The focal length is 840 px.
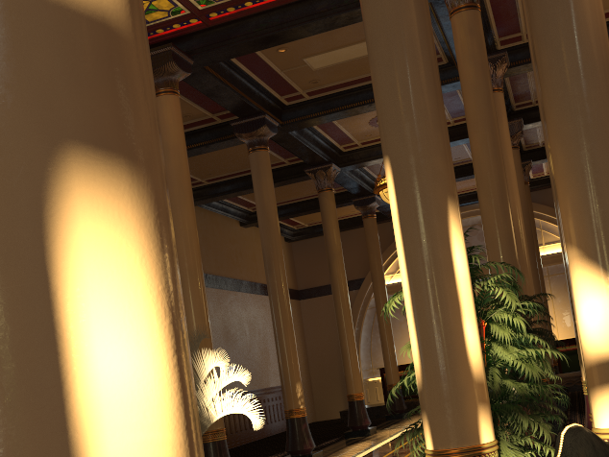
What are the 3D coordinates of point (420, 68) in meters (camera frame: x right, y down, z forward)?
(0.57, -0.80, 4.35)

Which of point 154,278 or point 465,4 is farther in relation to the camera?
point 465,4

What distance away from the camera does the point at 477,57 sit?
9.99 m

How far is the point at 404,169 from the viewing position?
4.28 meters

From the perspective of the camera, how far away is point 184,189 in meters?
11.0

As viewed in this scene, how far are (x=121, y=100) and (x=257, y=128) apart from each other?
1343 centimetres

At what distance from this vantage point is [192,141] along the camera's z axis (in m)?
15.7

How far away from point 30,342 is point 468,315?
3480 mm

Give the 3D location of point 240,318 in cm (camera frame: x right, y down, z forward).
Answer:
(-166, 240, 2218)

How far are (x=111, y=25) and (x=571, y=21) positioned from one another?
11.5ft

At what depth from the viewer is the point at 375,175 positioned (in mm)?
21309

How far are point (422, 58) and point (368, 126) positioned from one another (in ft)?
42.0

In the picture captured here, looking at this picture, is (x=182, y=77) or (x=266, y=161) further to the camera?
(x=266, y=161)

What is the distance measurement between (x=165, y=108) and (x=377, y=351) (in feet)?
54.5

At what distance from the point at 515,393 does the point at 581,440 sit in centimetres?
215

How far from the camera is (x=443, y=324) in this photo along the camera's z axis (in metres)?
4.11

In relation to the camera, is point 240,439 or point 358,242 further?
point 358,242

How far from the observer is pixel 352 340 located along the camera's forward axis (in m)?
17.7

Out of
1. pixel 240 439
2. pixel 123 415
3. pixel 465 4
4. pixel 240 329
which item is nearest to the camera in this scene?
pixel 123 415

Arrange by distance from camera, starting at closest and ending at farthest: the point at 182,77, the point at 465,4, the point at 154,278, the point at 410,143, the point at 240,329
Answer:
1. the point at 154,278
2. the point at 410,143
3. the point at 465,4
4. the point at 182,77
5. the point at 240,329

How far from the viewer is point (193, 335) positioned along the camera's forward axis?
33.8ft

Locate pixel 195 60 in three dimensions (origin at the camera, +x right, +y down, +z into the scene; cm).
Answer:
(-151, -225, 1175)

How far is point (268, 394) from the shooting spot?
75.5 ft
